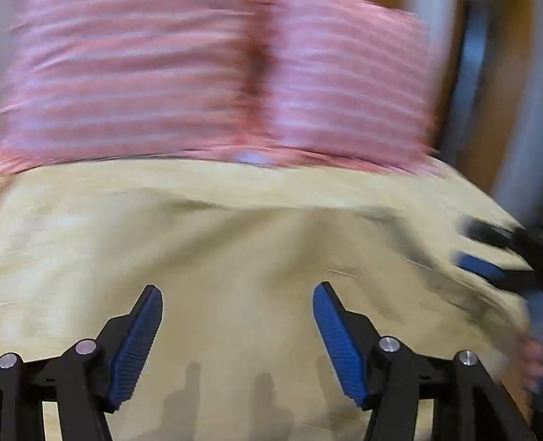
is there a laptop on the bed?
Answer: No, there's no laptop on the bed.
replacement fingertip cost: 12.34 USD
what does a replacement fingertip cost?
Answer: A replacement fingertip costs 12.34 USD.
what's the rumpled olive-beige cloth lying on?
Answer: It's lying on a bed.
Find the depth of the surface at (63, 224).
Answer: Approximately 256 millimeters
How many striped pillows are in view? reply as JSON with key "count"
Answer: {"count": 2}
